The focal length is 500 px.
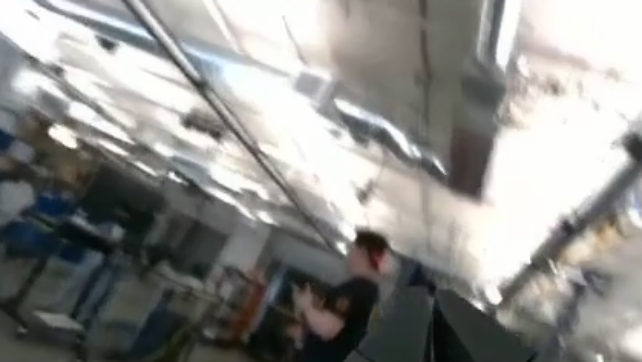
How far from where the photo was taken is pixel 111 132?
4.773 metres

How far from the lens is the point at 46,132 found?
4621 mm

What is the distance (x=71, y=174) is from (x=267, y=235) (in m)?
1.724

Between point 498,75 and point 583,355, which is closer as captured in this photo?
point 498,75

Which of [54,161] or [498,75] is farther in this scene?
[54,161]

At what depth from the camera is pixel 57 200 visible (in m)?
4.410

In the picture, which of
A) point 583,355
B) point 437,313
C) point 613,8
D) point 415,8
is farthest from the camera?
point 583,355

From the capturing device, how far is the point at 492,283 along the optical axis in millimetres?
4374

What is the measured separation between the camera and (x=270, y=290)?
4.595m

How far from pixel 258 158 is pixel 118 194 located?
4.064ft

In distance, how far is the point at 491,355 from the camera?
2.70 inches

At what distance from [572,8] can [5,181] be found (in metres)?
4.339

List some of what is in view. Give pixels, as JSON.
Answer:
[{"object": "person", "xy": [330, 310]}]

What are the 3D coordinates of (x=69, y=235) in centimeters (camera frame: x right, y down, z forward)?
(-203.1, 45.7, 431.6)

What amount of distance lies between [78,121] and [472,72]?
3600mm

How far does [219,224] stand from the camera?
4.722 m

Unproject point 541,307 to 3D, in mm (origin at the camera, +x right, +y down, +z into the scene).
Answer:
(1805, 1031, 3799)

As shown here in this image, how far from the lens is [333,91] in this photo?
3463mm
